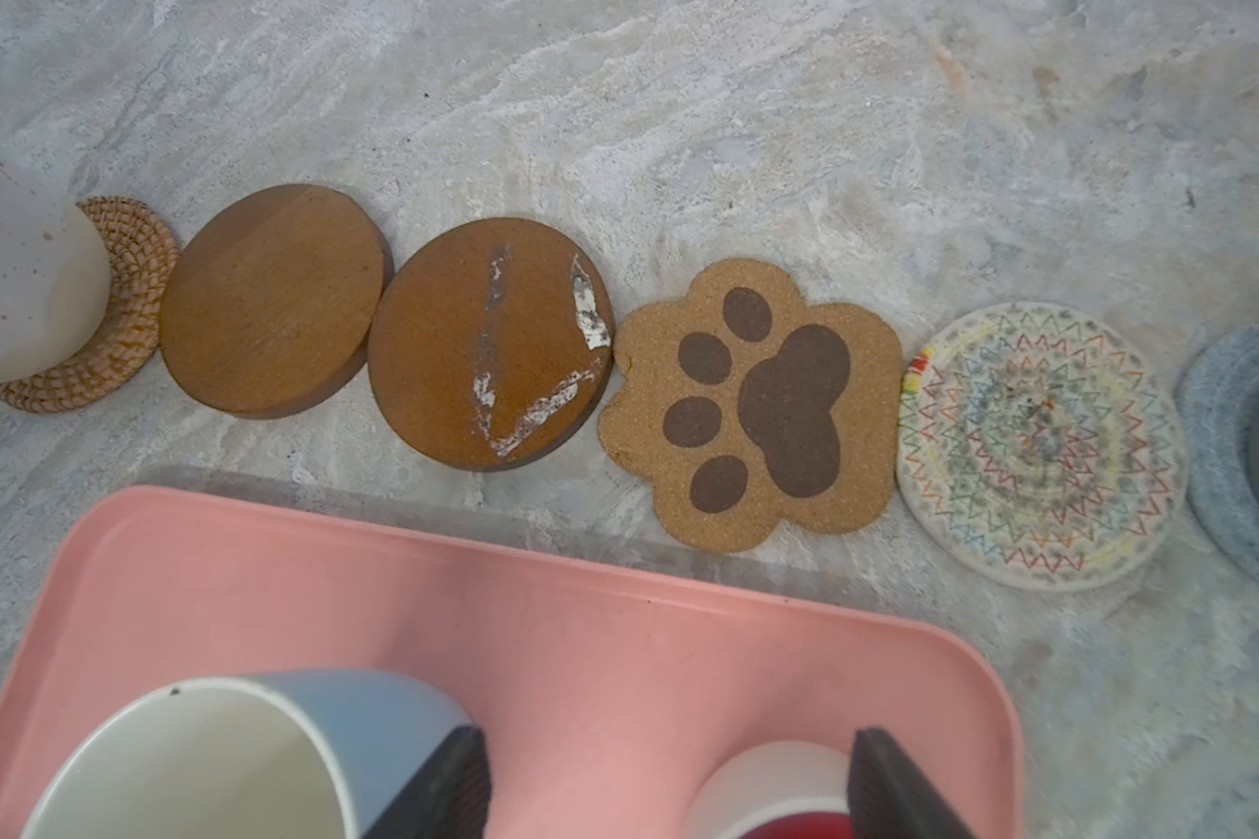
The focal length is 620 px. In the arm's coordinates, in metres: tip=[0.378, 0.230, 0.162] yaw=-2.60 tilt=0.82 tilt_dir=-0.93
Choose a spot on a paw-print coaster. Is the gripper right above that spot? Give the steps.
Paw-print coaster: at (748, 417)
Spot straight below the gripper: (717, 699)
Error right in the picture: about 0.015 m
Error up in the picture: about 0.102 m
Picture right, in the arm's axes = (cos(yaw), sin(yaw)) = (cos(-2.60), sin(-2.60)) = (-0.857, -0.516)
Picture up, in the arm's axes = (-sin(yaw), cos(yaw)) = (0.516, -0.857)
Move = error right * picture right + error up * picture up = 0.015 * (-0.857, -0.516) + 0.102 * (0.516, -0.857) = (0.040, -0.095) m
New position = tip + move = (0.378, 0.230) + (0.040, -0.095) = (0.418, 0.135) m
Distance to move = sqrt(0.040^2 + (-0.095)^2) = 0.103 m
Lined up (within 0.02 m)? 0.103 >= 0.02, so no
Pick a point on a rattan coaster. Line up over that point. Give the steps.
Rattan coaster: at (136, 235)
Spot straight below the gripper: (717, 699)
Error right in the picture: about -0.289 m
Error up in the picture: about 0.196 m
Picture right, in the arm's axes = (cos(yaw), sin(yaw)) = (cos(-2.60), sin(-2.60)) = (-0.857, -0.516)
Picture up, in the arm's axes = (-sin(yaw), cos(yaw)) = (0.516, -0.857)
Move = error right * picture right + error up * picture up = -0.289 * (-0.857, -0.516) + 0.196 * (0.516, -0.857) = (0.349, -0.019) m
New position = tip + move = (0.378, 0.230) + (0.349, -0.019) = (0.727, 0.211) m
Distance to move = sqrt(0.349^2 + (-0.019)^2) = 0.350 m
Already lined up (within 0.02 m)? 0.350 >= 0.02, so no
